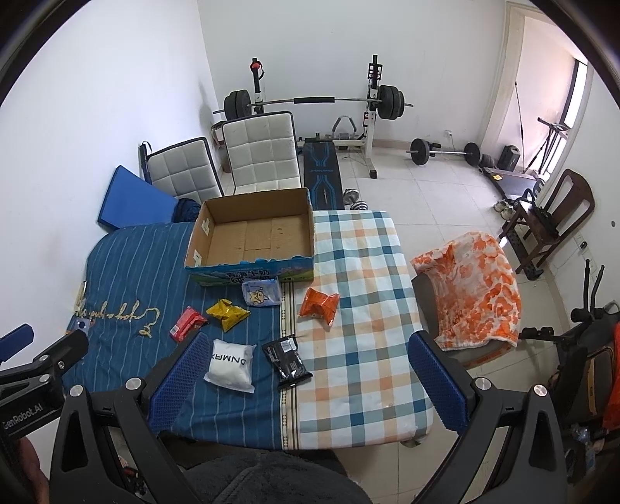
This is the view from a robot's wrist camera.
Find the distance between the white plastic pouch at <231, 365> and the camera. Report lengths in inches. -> Roughly 19.2 in.
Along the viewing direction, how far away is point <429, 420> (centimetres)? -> Roughly 42.2 cm.
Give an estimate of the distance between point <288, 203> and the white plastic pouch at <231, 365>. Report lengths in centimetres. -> Roughly 47.4 cm.
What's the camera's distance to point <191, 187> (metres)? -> Roughly 1.081 m.
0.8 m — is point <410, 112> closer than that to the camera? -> Nope.
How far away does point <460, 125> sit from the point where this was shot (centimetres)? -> Roughly 185.8 cm.
